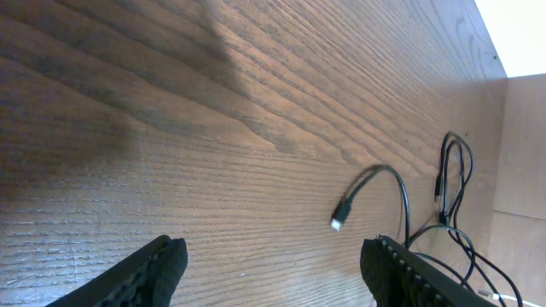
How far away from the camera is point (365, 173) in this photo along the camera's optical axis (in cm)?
28.1

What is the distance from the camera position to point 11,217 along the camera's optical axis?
0.337 ft

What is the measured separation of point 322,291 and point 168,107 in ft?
0.672

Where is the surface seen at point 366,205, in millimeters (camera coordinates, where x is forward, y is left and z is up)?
(287, -94, -54)

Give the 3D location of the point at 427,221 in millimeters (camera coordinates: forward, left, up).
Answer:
(425, -235, -105)

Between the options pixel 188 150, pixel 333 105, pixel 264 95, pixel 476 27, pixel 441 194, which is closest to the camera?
pixel 188 150

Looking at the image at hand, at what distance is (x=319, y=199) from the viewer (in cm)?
23.2

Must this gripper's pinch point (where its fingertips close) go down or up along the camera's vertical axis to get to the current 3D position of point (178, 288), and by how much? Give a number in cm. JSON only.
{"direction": "down", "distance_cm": 4.0}

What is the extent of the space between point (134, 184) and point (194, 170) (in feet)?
0.102

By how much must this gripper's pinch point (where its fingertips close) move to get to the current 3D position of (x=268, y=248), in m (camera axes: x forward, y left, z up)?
(0.100, 0.004, -0.033)

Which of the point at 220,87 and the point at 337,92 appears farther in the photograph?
the point at 337,92

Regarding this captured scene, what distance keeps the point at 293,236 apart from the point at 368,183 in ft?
0.383

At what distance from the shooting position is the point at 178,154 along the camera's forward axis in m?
0.145

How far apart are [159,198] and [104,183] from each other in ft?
0.087

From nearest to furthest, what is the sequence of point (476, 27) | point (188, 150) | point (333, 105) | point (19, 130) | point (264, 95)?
1. point (19, 130)
2. point (188, 150)
3. point (264, 95)
4. point (333, 105)
5. point (476, 27)

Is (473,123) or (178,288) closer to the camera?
(178,288)

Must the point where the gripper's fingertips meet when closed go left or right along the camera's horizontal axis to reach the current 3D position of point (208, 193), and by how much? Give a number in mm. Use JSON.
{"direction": "left", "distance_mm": 38}

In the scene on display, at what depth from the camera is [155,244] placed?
8.4 cm

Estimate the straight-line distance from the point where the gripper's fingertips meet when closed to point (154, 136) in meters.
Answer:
0.083

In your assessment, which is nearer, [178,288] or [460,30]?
[178,288]

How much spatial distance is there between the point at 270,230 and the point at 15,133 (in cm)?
14.5

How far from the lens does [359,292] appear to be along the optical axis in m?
0.292

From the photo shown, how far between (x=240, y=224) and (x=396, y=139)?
231 mm

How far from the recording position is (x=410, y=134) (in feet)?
1.167

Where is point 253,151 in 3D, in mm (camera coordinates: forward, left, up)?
(180, 14, 1)

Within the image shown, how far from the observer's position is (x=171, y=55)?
139 mm

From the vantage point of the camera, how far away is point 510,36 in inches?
25.19
